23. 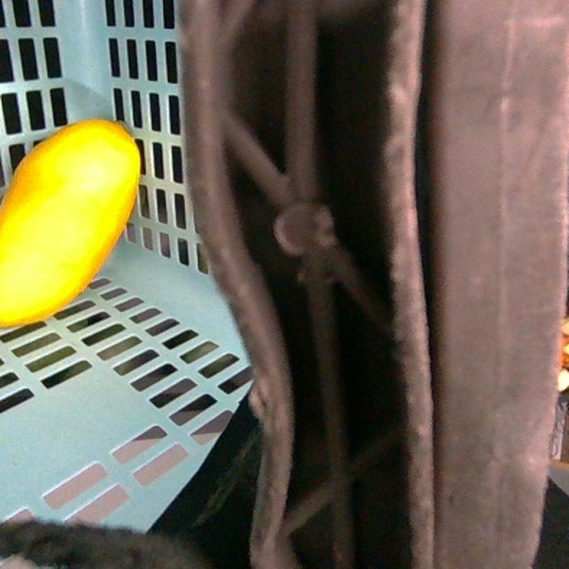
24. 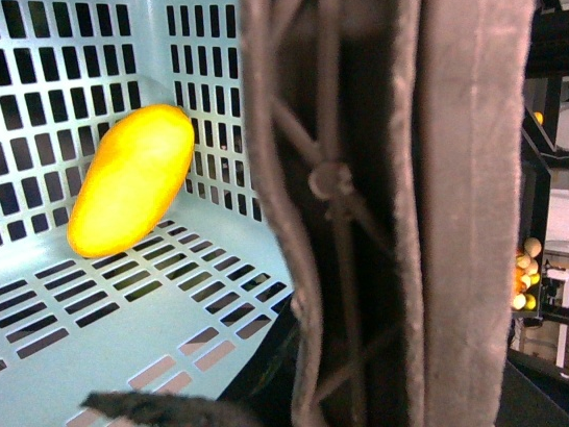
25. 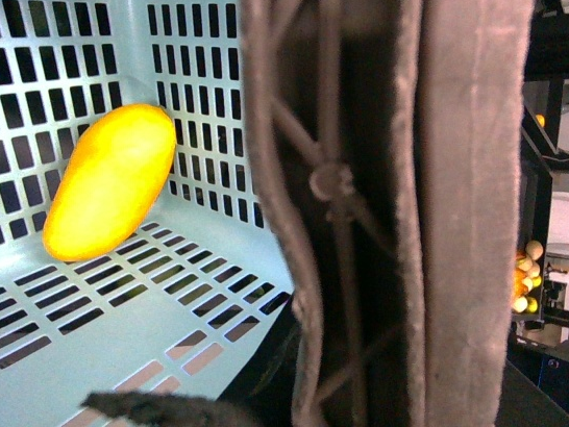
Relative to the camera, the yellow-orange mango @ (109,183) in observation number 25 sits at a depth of 266 mm.
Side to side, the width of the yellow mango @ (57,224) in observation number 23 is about 58 mm.
